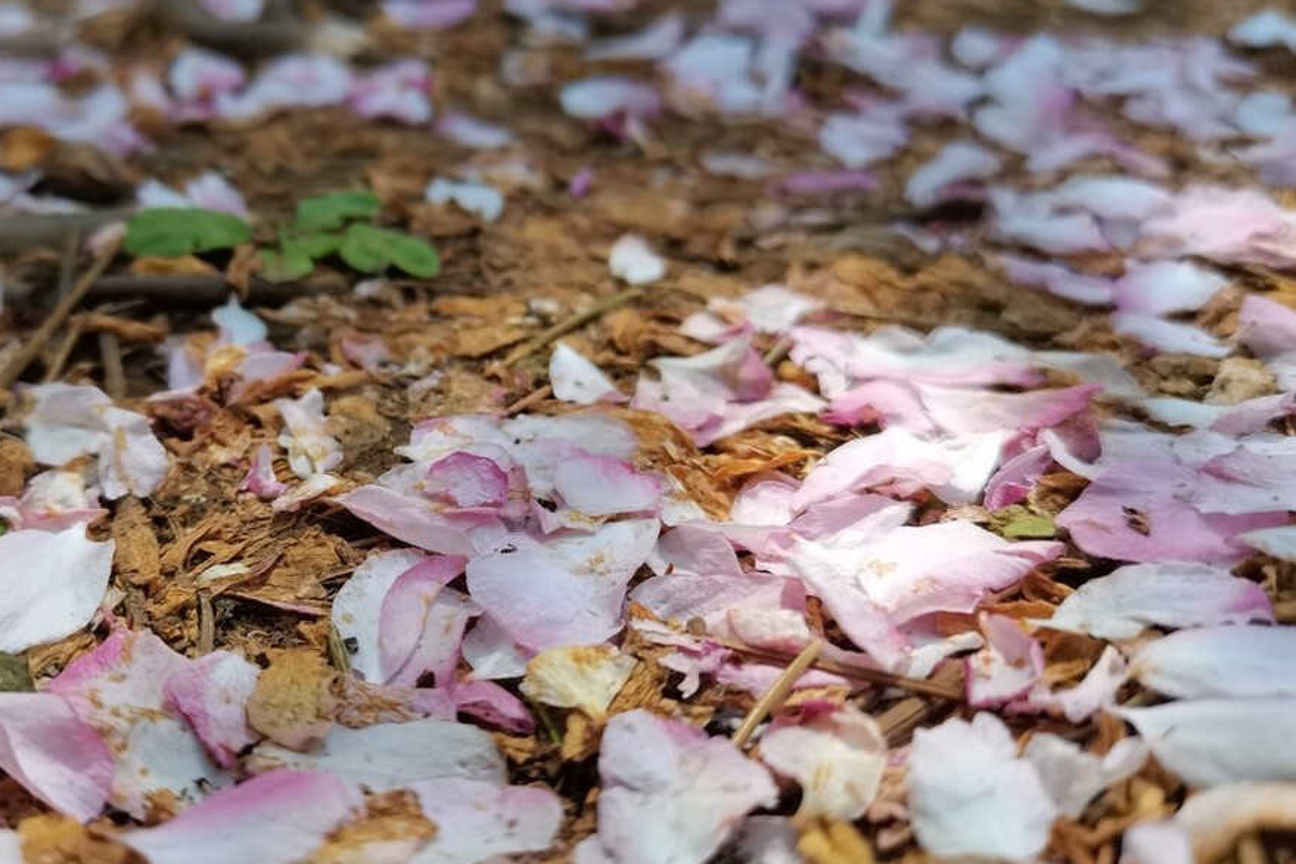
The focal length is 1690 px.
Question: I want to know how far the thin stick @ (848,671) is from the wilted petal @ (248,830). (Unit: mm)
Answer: 59mm.

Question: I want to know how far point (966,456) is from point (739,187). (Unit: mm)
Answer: 87mm.

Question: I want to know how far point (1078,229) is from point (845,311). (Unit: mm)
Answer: 41mm.

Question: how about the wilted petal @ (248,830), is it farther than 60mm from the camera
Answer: Yes.

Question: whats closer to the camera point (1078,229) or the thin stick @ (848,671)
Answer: The thin stick @ (848,671).

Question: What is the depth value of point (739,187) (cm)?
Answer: 26.2cm.

